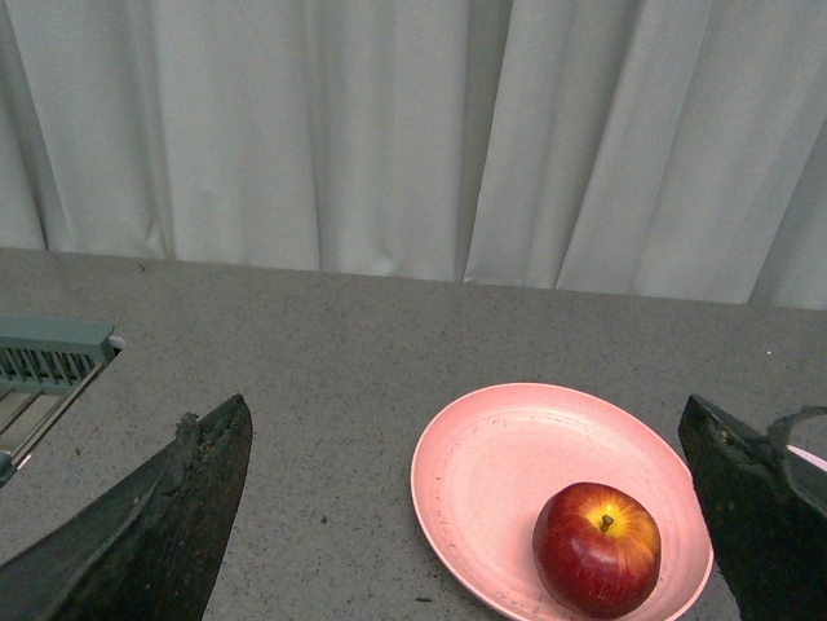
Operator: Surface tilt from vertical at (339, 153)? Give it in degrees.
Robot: 2 degrees
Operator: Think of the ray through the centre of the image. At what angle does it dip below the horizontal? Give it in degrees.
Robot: 32 degrees
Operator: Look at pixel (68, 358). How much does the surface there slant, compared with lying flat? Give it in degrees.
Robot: 86 degrees
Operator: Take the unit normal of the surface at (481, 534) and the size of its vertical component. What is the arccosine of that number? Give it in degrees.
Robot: 1 degree
